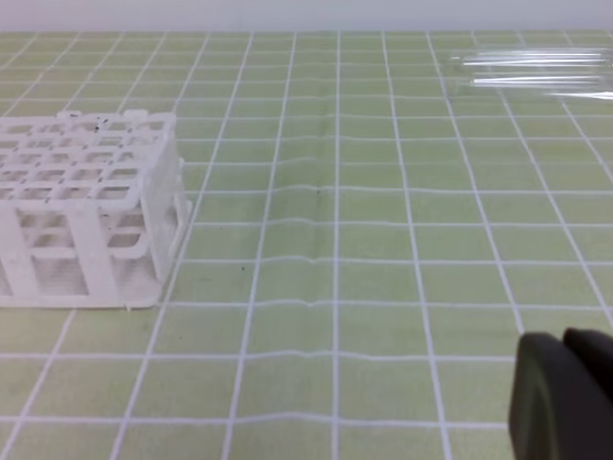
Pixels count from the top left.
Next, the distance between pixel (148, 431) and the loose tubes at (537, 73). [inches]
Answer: 20 inches.
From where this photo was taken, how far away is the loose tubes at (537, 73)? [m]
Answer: 0.63 metres.
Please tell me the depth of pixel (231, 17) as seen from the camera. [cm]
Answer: 75 centimetres.
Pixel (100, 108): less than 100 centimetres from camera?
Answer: Yes.
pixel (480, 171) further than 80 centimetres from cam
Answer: No.
